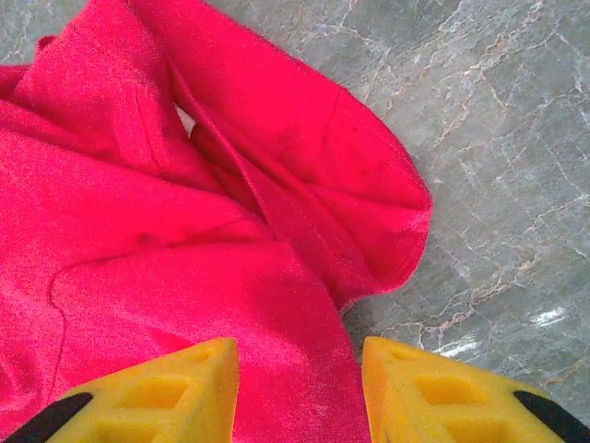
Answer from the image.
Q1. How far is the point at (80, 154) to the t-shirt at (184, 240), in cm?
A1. I'd say 5.0cm.

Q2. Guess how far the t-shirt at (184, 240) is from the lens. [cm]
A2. The t-shirt at (184, 240) sits about 14.0cm away.

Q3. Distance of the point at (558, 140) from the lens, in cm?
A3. The camera is 14.4cm from the point at (558, 140).

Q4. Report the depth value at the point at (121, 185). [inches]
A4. Looks like 5.3in.

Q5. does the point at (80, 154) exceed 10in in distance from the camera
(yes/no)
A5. No

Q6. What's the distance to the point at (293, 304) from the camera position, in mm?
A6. It's 135mm away.

